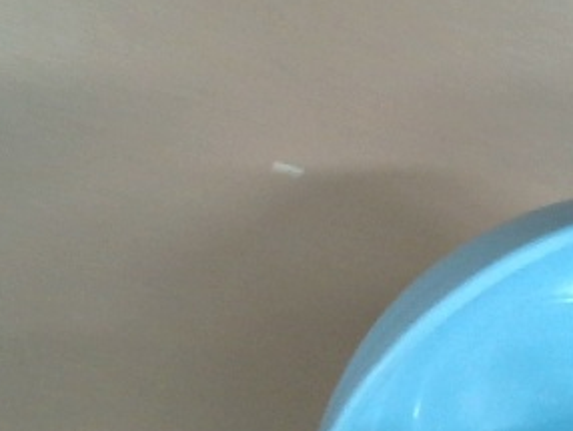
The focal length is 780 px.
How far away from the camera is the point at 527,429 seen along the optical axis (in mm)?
173

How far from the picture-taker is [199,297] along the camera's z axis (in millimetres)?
251

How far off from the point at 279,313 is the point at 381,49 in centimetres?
8.8

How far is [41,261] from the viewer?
253 millimetres

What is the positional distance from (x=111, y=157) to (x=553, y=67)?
0.137 metres

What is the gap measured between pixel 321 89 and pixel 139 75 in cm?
5.5

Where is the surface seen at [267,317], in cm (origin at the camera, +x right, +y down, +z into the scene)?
(-0.6, 3.3, 25.1)

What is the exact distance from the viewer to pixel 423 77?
0.760ft

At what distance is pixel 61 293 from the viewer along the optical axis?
0.834 ft

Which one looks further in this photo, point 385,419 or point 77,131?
point 77,131

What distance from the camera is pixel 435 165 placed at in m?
0.237

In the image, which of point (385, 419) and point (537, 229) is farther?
point (385, 419)

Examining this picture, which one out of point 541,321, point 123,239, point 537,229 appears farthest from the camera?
point 123,239

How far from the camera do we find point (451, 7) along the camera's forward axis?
0.227 metres

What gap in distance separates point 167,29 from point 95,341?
10.2 cm

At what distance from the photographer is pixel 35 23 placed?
9.38 inches

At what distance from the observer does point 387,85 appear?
233 mm

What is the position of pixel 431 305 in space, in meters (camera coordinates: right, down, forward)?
(0.025, 0.016, 0.133)

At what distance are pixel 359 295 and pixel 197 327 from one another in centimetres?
5.3

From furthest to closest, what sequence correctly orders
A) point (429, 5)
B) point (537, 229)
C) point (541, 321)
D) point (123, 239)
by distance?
point (123, 239) > point (429, 5) > point (541, 321) > point (537, 229)

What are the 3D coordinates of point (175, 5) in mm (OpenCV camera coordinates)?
(-32, -61, 234)

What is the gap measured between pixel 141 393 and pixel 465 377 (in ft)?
0.414
